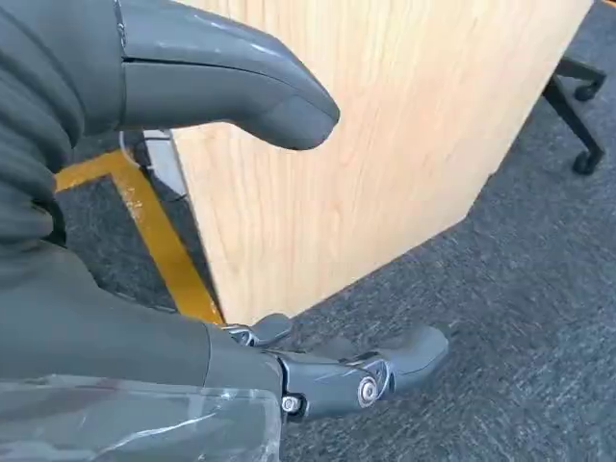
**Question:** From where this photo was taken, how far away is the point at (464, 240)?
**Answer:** 98.6 centimeters.

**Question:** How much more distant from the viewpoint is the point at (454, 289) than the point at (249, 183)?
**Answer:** 43.9 centimeters.

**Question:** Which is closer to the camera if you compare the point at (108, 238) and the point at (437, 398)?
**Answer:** The point at (437, 398).

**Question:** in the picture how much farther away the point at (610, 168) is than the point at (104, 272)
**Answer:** 30.1 centimeters.

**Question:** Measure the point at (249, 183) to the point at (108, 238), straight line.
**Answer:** 60.4 centimeters.

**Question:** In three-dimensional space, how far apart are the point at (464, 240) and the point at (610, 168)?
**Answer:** 61.9 centimeters.

